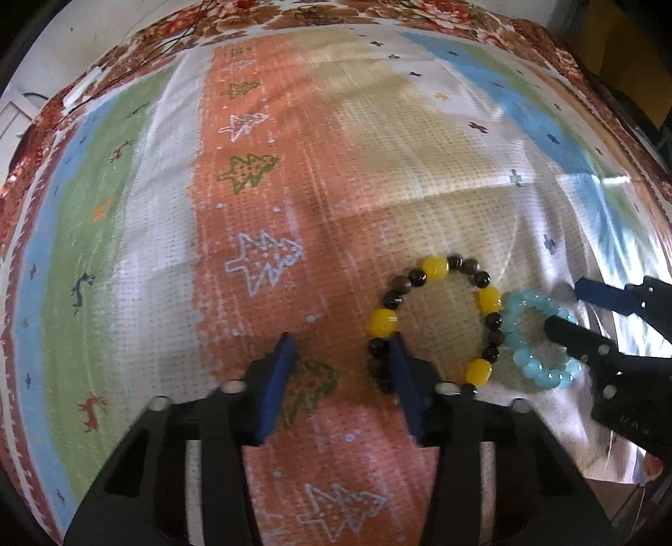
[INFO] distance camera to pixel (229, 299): 123mm.
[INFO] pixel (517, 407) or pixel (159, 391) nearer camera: Pixel (517, 407).
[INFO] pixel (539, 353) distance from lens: 115mm.
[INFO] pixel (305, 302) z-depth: 125mm.
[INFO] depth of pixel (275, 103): 185mm.
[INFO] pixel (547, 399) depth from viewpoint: 105mm.
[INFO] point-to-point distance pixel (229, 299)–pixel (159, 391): 65mm.
